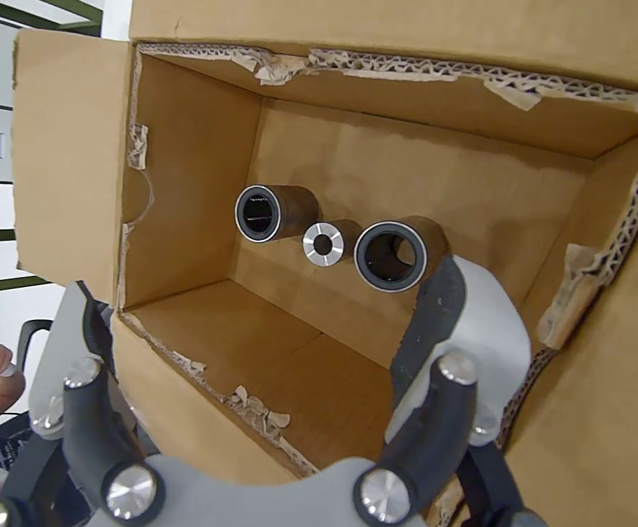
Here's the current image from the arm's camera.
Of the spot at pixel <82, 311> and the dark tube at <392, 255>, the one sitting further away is the dark tube at <392, 255>.
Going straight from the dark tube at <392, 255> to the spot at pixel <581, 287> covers 16 centimetres.
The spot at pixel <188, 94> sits 27 centimetres from the camera.
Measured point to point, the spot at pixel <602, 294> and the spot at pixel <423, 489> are 11 centimetres apart.
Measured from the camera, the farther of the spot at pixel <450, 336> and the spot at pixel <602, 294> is the spot at pixel <602, 294>.
